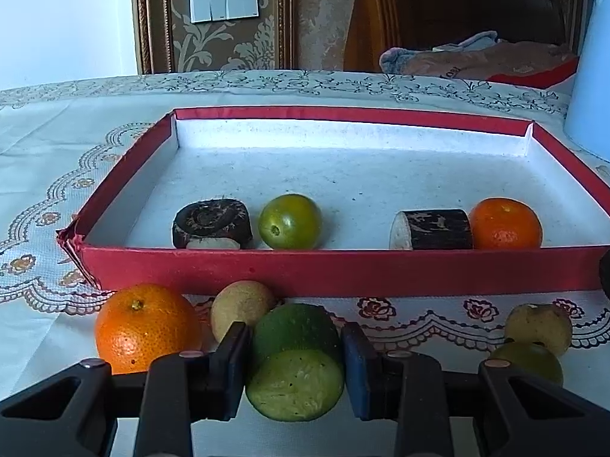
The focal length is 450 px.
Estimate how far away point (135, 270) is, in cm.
19.9
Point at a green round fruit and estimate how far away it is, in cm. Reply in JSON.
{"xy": [534, 357], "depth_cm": 14.4}
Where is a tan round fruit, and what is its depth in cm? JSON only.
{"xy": [244, 301], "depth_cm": 17.8}
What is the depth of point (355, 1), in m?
1.167
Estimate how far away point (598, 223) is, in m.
0.257
